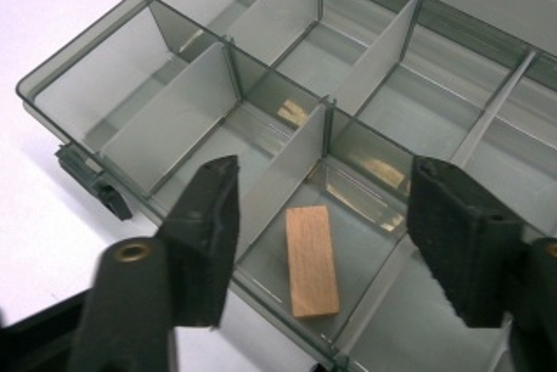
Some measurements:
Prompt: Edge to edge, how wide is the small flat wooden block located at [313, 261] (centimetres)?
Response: 1.4 cm

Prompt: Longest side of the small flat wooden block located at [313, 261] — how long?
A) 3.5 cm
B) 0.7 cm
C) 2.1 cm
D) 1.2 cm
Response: A

